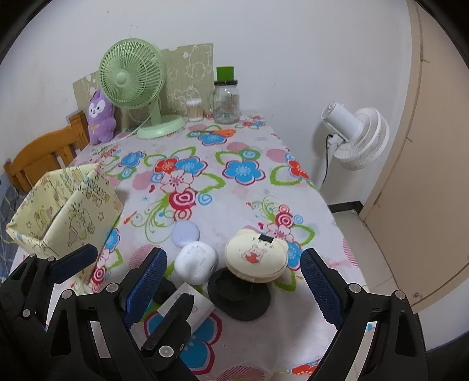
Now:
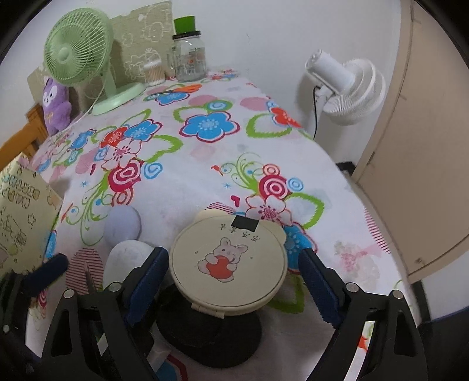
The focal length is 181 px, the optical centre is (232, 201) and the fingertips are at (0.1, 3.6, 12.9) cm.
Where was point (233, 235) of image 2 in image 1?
[259, 243]
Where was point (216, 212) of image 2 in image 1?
[249, 230]
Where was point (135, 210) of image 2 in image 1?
[195, 224]
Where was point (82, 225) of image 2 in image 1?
[146, 228]
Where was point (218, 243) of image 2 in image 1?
[251, 246]
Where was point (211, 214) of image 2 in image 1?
[246, 231]
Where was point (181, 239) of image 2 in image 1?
[230, 242]
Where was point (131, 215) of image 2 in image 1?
[193, 227]
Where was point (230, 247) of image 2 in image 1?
[257, 249]
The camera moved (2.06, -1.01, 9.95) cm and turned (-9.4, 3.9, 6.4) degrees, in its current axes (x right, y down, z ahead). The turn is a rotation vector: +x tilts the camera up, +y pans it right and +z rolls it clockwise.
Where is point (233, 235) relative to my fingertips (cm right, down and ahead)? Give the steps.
In image 1: (259, 243)
Lens distortion: too large to triangulate
Estimated depth ≈ 11.9 cm
Right of the camera = (x - centre x) · depth / focal length = (233 - 232) · 11.9 / 181 = 0.1 cm
Down from the camera = (y - centre y) · depth / focal length = (235 - 201) · 11.9 / 181 = 2.2 cm
Offset = (right, down, depth) - fingertips = (0.1, 2.2, 11.9) - (0.1, 3.6, 12.9) = (0.0, -1.4, -1.0) cm
Is that point where the fingertips would close? maybe
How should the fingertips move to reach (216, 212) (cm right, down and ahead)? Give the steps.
In image 1: (249, 230)
Lens distortion: small
With the camera's turn undone = (249, 230) rotated by (9.4, -3.9, -6.4) degrees = (238, 199)
Shift in x = 238 - 216 = 22 px
Pixels from centre = 238 - 232 = 6 px
Depth = (focal length · move right - pixels from centre · move ahead) / shift = (181 · 2.06 - 6 · 9.95) / 22 = (372.86 - 59.7) / 22 = 313.16 / 22 = 14.2 cm
Right of the camera = (x - centre x) · depth / focal length = (216 - 232) · 14.2 / 181 = -1.3 cm
Down from the camera = (y - centre y) · depth / focal length = (212 - 201) · 14.2 / 181 = 0.9 cm
Offset = (right, down, depth) - fingertips = (-1.3, 0.9, 14.2) - (0.1, 3.6, 12.9) = (-1.4, -2.7, 1.3) cm
Is that point where the fingertips would close? no
